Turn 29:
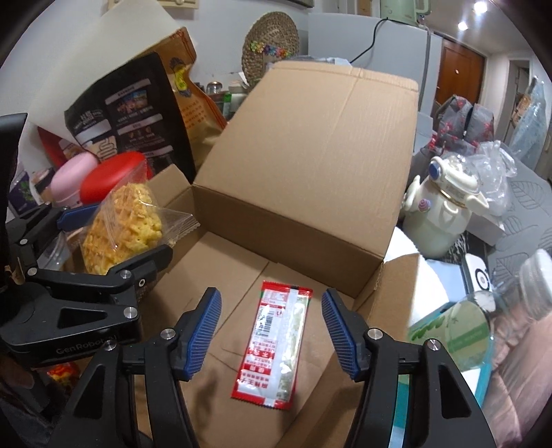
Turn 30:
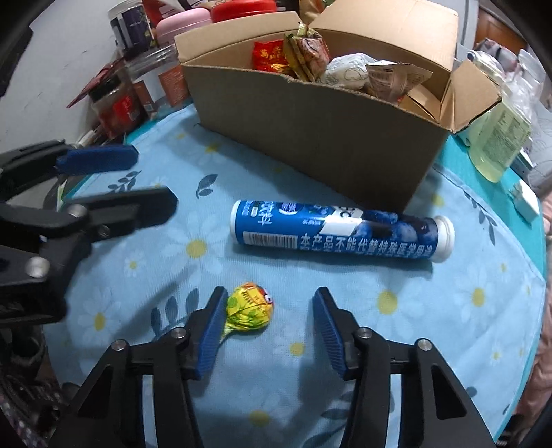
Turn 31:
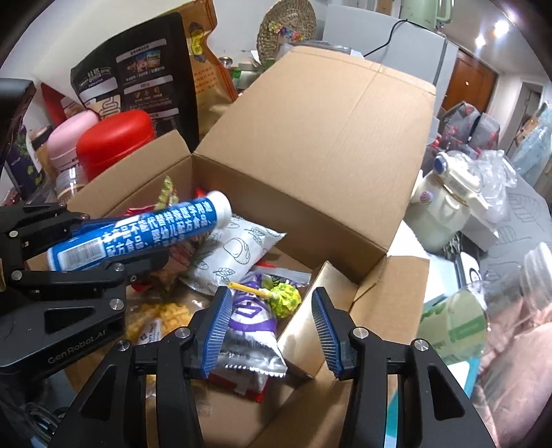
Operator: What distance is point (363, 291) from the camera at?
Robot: 17.2cm
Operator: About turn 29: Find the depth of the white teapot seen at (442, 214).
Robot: 20.9cm
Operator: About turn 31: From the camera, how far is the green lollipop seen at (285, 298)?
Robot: 15.9cm
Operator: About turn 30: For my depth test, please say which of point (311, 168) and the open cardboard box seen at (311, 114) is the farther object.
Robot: Point (311, 168)
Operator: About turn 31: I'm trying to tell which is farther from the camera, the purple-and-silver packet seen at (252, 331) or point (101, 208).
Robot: Point (101, 208)
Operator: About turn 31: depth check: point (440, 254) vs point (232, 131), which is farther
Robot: Point (440, 254)
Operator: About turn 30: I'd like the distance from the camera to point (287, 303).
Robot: 12.4cm
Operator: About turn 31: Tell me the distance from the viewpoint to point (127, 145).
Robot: 16.3cm
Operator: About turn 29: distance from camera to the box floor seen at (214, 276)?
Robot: 26.0cm
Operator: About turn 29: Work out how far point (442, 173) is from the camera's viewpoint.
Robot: 19.1cm
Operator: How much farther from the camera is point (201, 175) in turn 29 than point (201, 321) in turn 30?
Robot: 15.9cm
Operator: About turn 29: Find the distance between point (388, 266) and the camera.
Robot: 15.9cm
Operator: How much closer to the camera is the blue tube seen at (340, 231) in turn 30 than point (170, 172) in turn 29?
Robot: 10.9cm
